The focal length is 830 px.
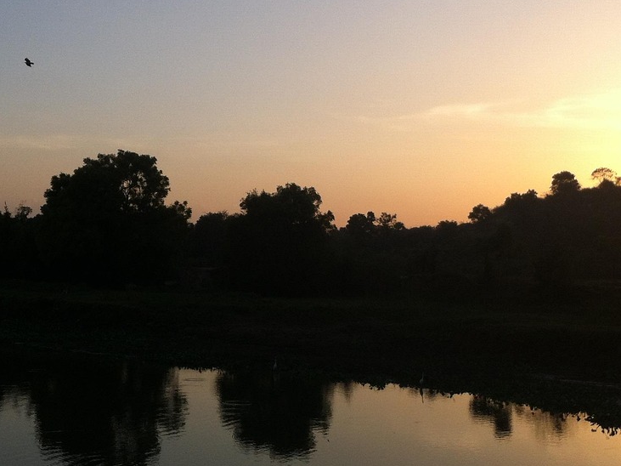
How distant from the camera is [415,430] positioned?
2706 cm

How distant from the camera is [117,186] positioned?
69604mm

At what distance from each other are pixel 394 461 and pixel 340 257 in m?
41.7

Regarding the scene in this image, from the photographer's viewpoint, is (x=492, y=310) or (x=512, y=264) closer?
(x=492, y=310)

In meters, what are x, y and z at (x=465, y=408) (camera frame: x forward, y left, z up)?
(30.78, -5.69, -6.42)

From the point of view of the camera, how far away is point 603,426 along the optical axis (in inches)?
1082

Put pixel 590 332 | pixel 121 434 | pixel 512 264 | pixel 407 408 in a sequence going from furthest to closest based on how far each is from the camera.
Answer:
pixel 512 264
pixel 590 332
pixel 407 408
pixel 121 434

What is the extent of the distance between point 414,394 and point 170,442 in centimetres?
1219

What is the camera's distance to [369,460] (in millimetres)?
23415

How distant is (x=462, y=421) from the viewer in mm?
28600

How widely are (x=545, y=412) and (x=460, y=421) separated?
3.38 m

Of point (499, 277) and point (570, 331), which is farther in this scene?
point (499, 277)

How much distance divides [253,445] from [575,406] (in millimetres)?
12485

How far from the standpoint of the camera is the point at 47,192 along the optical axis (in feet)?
229

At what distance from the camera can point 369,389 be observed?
1366 inches

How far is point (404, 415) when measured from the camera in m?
29.5

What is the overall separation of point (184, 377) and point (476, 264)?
115 feet

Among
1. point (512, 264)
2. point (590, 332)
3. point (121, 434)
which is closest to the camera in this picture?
point (121, 434)

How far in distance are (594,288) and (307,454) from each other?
111 ft

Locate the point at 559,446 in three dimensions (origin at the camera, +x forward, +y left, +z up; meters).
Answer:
(25.07, -7.39, -6.34)

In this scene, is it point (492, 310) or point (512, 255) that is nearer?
point (492, 310)

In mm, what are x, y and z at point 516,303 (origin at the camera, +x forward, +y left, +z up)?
(52282, -12835, -4369)

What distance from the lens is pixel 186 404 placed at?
101ft
